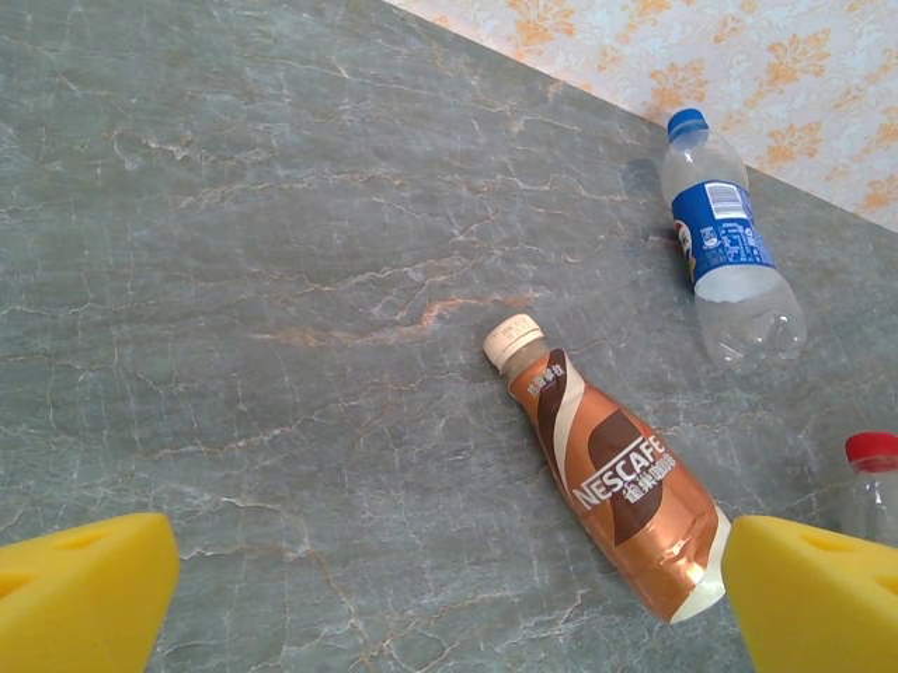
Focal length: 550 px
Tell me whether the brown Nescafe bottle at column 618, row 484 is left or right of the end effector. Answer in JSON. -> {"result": "right"}
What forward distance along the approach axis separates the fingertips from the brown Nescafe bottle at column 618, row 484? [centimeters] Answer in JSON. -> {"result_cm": 13.2}
